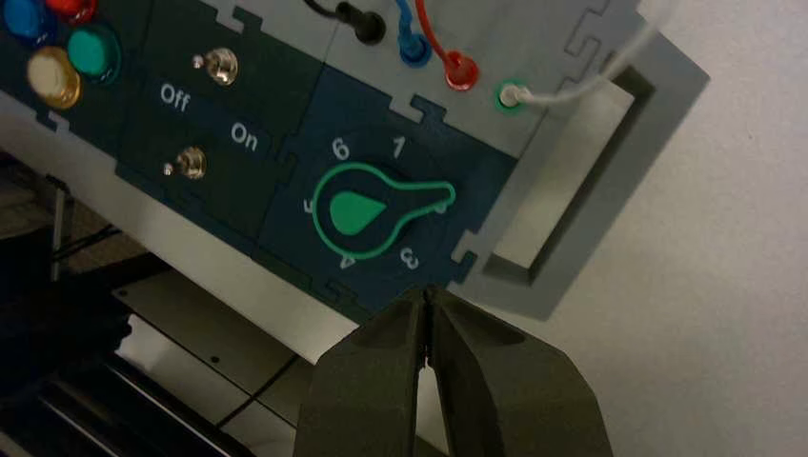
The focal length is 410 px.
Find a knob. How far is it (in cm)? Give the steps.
Position in the image: (367, 212)
Edge pixels: (370, 258), (388, 176)
Size in the image = sqrt((388 - 370)^2 + (258 - 176)^2) = 84 px
True size: about 3.8 cm
Distance = focal length * true size / size in the image = 410 * 3.8 / 84 = 18.5 cm
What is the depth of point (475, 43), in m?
0.17
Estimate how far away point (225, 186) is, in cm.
22.0
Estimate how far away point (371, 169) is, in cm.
17.4
